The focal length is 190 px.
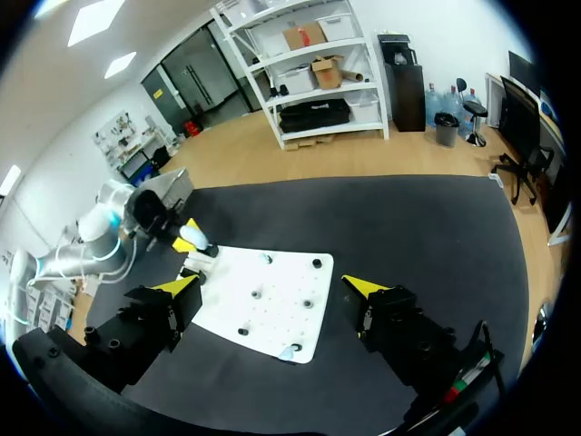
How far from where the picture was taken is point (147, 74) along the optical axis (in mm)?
2914

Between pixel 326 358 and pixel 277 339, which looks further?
pixel 277 339

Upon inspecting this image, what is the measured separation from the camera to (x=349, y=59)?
135.7 cm

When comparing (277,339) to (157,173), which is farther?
(157,173)

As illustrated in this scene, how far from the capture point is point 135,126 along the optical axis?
3.256m

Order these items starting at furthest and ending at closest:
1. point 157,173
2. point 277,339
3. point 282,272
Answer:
1. point 157,173
2. point 282,272
3. point 277,339

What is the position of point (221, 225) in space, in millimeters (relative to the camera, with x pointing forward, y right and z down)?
(419, -126, 30)

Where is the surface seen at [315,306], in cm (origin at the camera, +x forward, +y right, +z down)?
(23.1, 4.9, 12.5)

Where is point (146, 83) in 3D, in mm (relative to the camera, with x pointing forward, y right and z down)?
(3133, -3298, -3239)

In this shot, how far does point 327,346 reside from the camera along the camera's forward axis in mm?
192

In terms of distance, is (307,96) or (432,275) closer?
(432,275)

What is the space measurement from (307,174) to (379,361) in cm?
158.4

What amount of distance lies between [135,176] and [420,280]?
4075mm

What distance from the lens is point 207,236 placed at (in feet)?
1.354

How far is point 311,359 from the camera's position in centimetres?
18.6

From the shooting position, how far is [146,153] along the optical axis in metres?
3.567

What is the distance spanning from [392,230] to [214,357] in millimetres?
341

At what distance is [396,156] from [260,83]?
2445 mm

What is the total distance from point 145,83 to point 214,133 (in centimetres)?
265.2

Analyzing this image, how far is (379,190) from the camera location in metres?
0.319

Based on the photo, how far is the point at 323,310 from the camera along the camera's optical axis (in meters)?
0.224

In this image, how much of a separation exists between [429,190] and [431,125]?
2030 millimetres

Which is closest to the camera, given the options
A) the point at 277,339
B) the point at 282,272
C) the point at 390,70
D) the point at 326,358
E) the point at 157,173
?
the point at 326,358
